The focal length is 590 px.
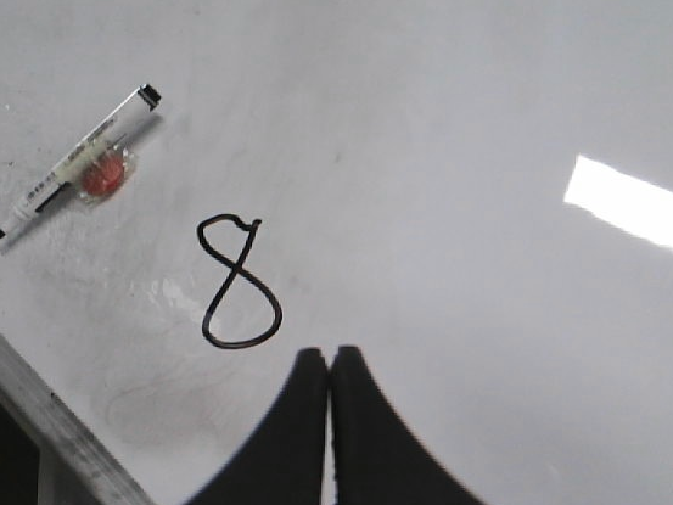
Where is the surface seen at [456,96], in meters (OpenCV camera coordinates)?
(0.068, -0.088, 0.334)

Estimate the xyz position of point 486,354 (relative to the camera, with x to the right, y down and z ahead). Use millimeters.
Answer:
(71, 48, 285)

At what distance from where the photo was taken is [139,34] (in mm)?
422

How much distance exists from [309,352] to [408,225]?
84mm

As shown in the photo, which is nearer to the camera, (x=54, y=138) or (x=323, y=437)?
(x=323, y=437)

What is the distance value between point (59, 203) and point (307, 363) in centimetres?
33.8

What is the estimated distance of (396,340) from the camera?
300mm

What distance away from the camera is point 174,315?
1.114 ft

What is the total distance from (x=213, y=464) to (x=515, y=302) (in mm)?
170

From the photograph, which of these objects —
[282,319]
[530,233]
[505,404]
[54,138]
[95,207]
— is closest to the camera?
[505,404]

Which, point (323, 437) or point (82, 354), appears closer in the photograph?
point (323, 437)

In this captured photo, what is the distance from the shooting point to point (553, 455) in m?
0.264

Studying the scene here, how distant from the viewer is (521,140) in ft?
1.032

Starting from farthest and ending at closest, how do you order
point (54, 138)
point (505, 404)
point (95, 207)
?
point (54, 138), point (95, 207), point (505, 404)

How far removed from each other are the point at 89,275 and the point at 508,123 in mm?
261

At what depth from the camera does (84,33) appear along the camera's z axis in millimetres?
438

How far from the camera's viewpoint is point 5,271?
1.262 ft

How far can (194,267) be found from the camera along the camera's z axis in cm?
34.7

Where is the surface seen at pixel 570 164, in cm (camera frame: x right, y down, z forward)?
(11.8, -4.5, 30.3)

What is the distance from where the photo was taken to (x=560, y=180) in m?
0.302

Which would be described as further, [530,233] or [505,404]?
[530,233]

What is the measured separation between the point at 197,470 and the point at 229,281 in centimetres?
9.8

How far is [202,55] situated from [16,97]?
0.151 metres
